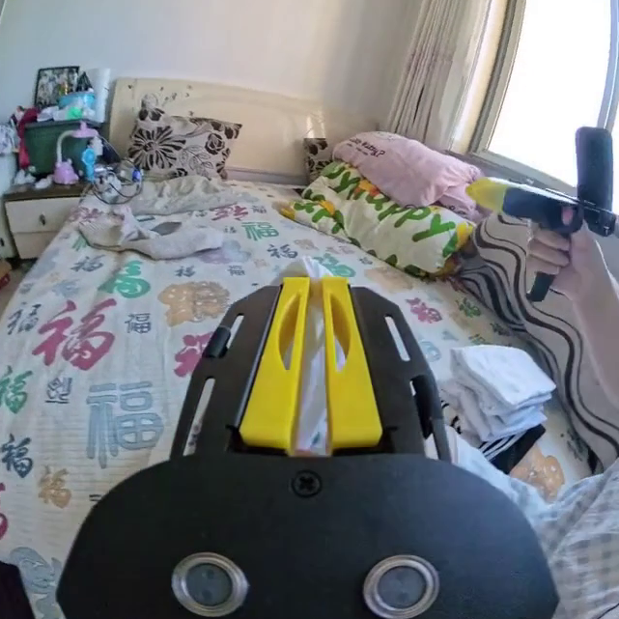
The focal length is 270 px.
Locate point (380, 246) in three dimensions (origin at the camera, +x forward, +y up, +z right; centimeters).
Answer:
(121.2, 28.9, 33.6)

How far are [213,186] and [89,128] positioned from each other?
850 mm

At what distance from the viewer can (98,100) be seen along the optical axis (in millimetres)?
1079

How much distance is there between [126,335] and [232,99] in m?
1.824

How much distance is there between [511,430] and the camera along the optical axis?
428 millimetres

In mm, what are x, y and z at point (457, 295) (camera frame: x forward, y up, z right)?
(1085, 44, 649)

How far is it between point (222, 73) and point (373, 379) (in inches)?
87.54

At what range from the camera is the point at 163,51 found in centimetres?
112.3

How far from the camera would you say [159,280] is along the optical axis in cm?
76.0

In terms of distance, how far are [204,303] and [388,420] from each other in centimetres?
73.4

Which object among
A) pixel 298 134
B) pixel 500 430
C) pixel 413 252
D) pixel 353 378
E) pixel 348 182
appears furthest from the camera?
pixel 298 134

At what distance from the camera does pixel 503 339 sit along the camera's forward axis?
2.935 feet

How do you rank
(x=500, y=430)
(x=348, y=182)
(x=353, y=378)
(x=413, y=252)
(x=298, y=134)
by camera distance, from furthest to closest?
(x=298, y=134)
(x=348, y=182)
(x=413, y=252)
(x=500, y=430)
(x=353, y=378)

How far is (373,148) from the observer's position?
1.369 meters

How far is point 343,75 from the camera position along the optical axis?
1.671 m

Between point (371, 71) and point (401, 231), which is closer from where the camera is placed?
point (401, 231)

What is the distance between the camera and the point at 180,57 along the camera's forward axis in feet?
3.933

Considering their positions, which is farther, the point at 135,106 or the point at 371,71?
the point at 371,71

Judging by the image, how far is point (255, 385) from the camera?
0.077m

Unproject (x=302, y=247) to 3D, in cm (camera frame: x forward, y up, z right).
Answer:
(111.7, 25.9, -2.9)

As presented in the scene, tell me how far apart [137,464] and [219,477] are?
1.576 feet

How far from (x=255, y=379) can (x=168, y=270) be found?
0.863 m
